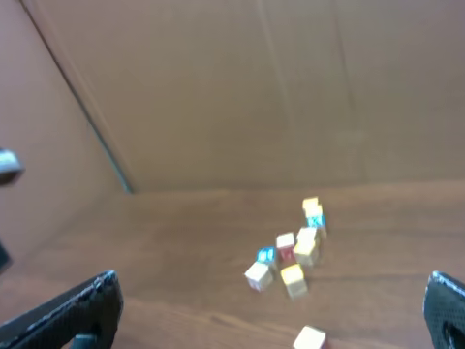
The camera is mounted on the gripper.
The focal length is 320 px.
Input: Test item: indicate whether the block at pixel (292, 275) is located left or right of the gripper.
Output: Right.
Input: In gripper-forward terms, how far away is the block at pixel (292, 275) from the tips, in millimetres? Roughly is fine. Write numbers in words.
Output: Three hundred two millimetres.
